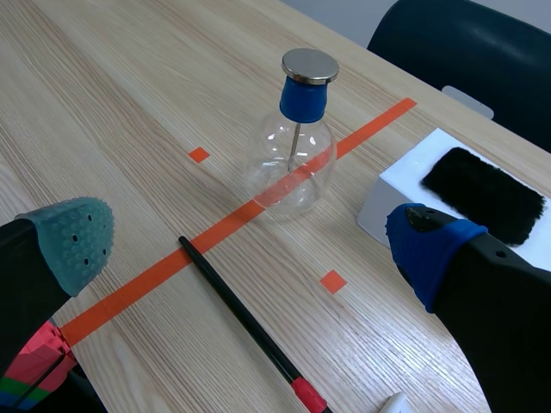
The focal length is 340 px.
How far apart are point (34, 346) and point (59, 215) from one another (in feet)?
0.699

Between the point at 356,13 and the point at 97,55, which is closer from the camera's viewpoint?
the point at 97,55

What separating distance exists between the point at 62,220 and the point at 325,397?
25.2cm

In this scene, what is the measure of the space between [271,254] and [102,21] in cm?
51.6

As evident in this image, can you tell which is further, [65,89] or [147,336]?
[65,89]

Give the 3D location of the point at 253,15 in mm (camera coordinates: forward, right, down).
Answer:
(630, -52, -357)

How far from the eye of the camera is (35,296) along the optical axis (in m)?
0.084

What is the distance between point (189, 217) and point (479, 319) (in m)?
0.312

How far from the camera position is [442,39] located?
0.619m

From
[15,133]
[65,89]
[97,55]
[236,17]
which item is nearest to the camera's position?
[15,133]

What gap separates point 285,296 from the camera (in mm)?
315

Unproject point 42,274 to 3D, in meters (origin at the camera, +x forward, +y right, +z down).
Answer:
(0.086, -0.061, 0.018)

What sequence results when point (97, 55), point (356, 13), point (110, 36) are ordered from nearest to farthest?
point (97, 55)
point (110, 36)
point (356, 13)

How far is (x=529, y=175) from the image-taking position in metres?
0.452

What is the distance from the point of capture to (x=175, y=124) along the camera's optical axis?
0.436 m

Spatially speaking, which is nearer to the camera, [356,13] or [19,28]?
[19,28]

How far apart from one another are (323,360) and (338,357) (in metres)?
0.014

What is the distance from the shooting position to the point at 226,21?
606 mm

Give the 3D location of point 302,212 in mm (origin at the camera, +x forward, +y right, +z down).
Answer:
(372, 24, 9)

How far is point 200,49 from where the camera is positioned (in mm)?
544

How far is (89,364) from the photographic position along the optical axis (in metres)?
0.264

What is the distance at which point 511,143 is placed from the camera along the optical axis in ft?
1.609

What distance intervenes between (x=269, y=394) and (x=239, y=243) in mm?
140
